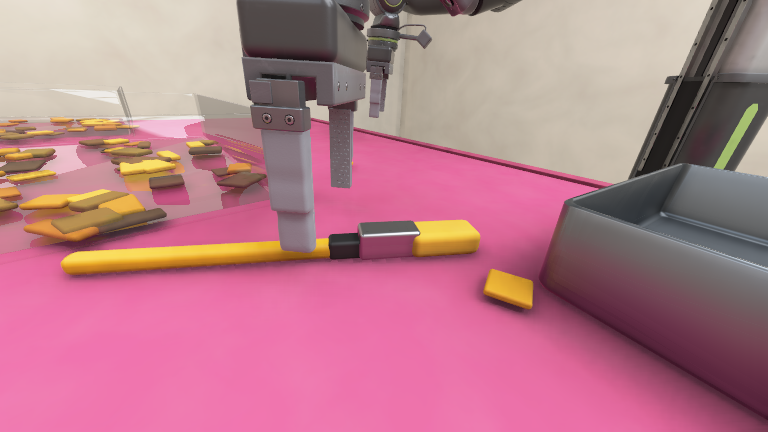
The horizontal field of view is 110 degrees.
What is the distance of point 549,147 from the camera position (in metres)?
2.009

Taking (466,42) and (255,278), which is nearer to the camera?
(255,278)

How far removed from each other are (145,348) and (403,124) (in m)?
3.156

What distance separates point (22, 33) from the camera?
133.0cm

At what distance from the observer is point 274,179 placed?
14.4cm

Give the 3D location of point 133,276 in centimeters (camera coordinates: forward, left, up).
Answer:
(17.2, 15.8, -3.8)

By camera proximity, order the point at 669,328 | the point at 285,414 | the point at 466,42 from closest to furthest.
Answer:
the point at 285,414, the point at 669,328, the point at 466,42

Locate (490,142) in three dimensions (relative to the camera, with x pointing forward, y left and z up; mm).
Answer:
(2344, -918, 633)

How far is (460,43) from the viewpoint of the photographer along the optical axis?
2334 millimetres

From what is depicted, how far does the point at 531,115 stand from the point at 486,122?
36.7 centimetres

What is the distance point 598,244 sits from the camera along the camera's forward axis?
14.5cm

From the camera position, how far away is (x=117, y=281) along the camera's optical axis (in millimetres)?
167

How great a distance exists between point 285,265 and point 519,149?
236.5 centimetres

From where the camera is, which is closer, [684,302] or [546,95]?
[684,302]

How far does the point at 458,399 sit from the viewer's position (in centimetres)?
11.2

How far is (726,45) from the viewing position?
50.9cm

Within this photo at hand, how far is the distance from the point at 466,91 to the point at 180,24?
2.109 meters

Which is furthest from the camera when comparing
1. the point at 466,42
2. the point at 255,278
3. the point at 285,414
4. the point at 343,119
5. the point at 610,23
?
the point at 466,42

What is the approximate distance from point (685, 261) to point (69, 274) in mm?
329

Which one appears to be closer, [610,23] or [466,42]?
[610,23]

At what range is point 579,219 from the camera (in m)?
0.150

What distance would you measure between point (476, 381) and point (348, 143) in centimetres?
21.1

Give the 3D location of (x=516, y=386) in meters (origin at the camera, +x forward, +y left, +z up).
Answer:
(0.118, -0.057, -0.074)
